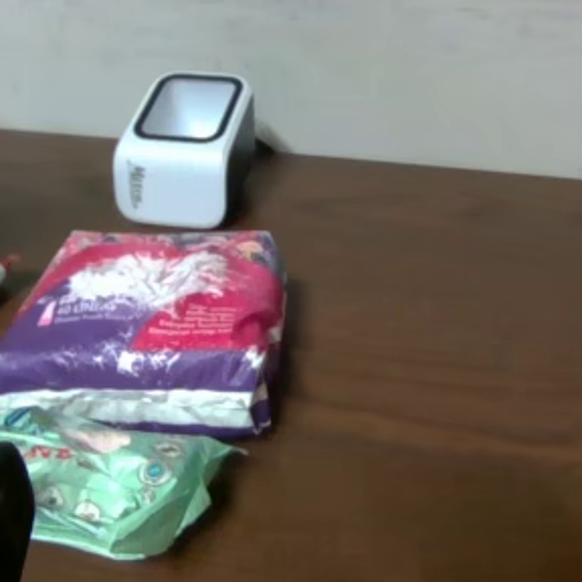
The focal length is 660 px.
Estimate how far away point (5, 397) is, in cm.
29.8
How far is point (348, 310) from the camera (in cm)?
42.0
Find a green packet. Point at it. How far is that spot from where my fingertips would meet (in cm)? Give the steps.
Where the fingertips would meet: at (344, 493), depth ≈ 9.5 cm
Green packet: at (120, 479), depth ≈ 25.4 cm
Ahead = object depth - fingertip depth = 25.4 - 9.5 = 15.9 cm
Right of the fingertips ≈ -8.7 cm
Down from the fingertips ≈ 5.4 cm
Total distance = √(ahead² + right² + down²) = √(15.9² + (-8.7)² + 5.4²) = 18.9 cm
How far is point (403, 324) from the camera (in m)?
0.408
